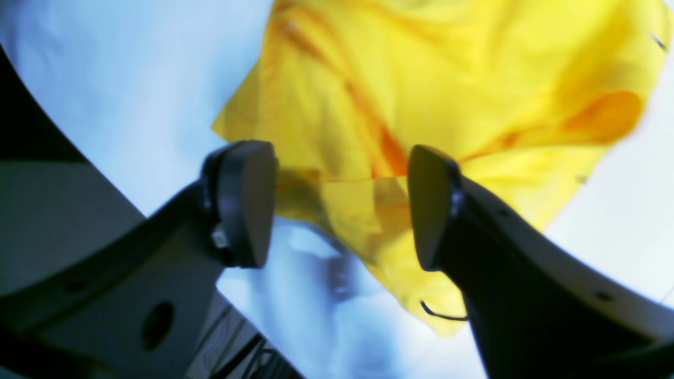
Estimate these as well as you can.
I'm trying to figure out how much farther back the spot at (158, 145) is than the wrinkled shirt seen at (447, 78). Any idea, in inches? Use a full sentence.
The additional distance from the camera to the spot at (158, 145), beyond the wrinkled shirt seen at (447, 78), is 1.5in.

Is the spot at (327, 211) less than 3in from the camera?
Nope

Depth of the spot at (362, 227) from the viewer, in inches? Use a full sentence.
The estimated depth of the spot at (362, 227) from the camera is 7.4in.

